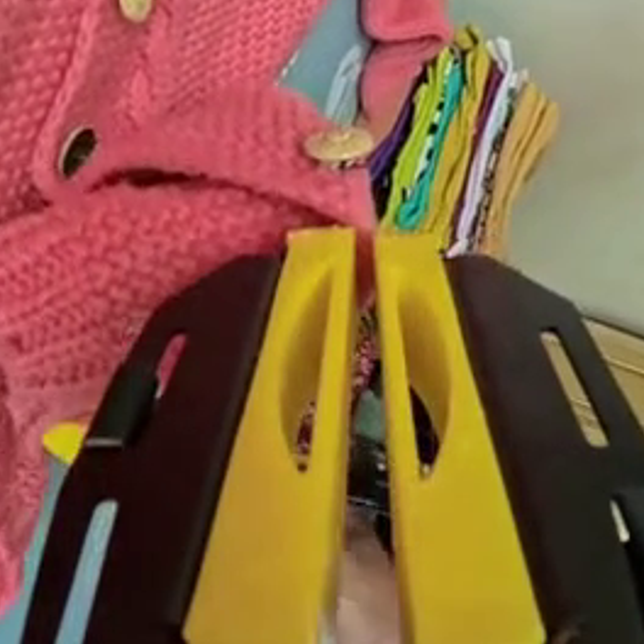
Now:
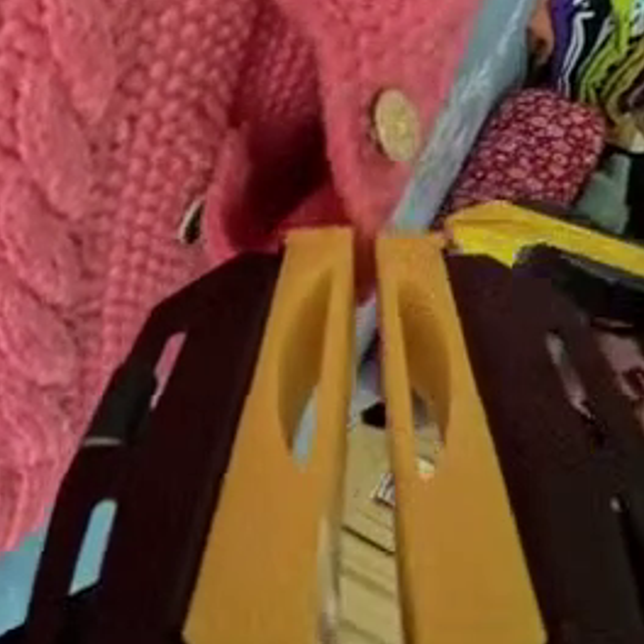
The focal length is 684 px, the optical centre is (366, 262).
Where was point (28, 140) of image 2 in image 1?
out of view
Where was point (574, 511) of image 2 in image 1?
on the gripper
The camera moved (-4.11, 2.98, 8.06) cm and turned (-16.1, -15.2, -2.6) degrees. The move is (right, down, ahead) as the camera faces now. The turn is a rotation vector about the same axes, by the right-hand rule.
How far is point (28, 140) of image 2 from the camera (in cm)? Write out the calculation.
Match in image 1: out of view, so can't triangulate
Depth ≈ 14.3 cm
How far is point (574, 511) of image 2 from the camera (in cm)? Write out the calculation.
Match in image 1: it moves with the camera, so can't triangulate
Depth ≈ 7.5 cm
